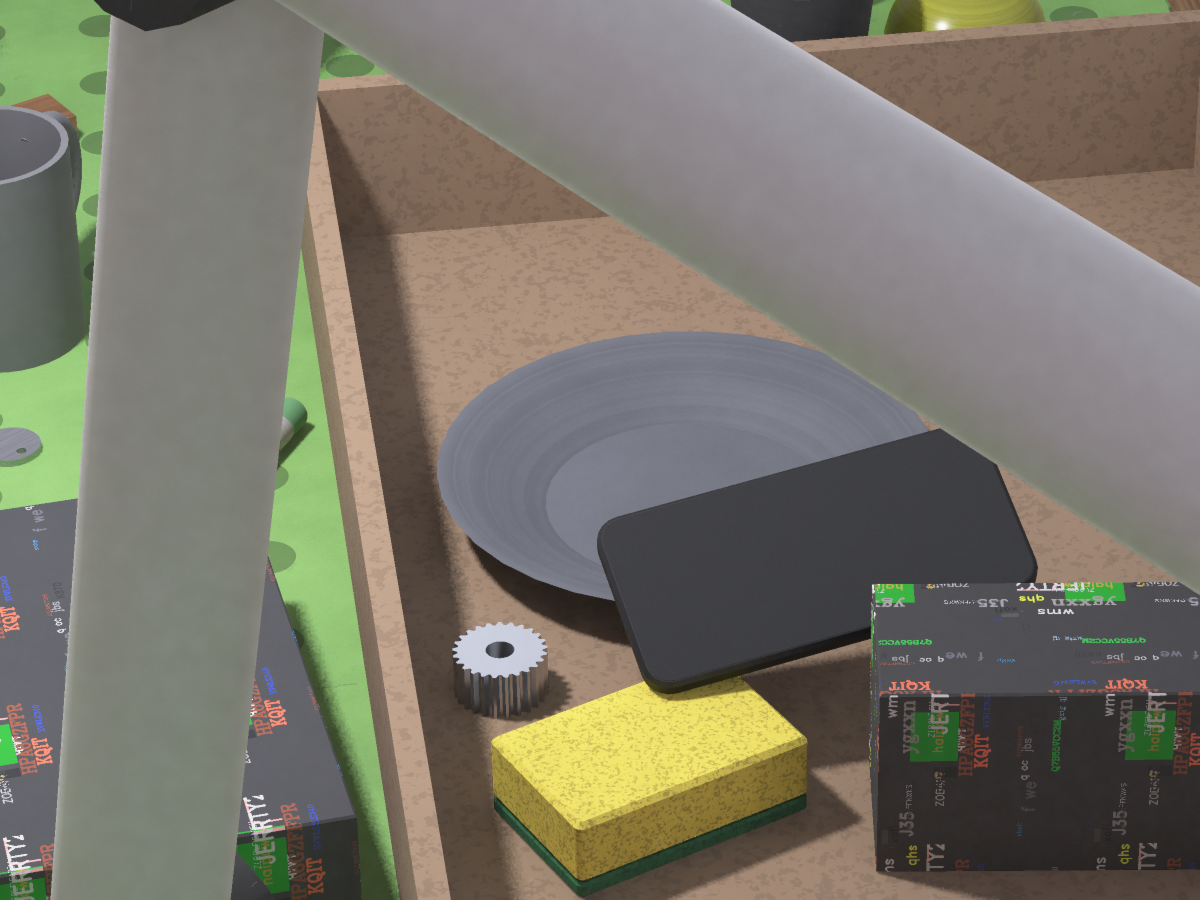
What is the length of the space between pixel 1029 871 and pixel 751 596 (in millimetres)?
140

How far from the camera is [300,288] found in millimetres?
1858

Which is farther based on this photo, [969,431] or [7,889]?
[7,889]

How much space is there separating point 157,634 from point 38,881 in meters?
0.309

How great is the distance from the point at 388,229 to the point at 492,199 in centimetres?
4.6

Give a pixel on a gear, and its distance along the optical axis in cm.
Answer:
(500, 670), 159.1 cm

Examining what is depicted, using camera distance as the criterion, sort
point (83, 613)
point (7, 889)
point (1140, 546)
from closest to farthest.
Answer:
point (1140, 546) → point (83, 613) → point (7, 889)

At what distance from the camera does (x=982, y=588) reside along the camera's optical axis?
1528 millimetres

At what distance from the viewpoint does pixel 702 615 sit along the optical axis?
1.561 metres

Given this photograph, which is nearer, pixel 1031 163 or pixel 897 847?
pixel 897 847

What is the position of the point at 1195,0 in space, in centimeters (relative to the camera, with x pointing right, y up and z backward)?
(50.0, 37.7, -371.0)

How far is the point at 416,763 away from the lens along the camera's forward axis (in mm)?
1456

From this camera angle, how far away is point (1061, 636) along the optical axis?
150.3 cm

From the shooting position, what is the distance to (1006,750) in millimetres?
1489

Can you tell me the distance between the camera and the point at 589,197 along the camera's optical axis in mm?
951

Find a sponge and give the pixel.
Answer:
(647, 778)

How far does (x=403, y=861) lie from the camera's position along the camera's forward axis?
146.7cm

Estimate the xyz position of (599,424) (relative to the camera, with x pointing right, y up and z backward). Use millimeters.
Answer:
(0, 10, -1748)

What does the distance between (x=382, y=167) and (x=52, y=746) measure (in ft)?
1.459
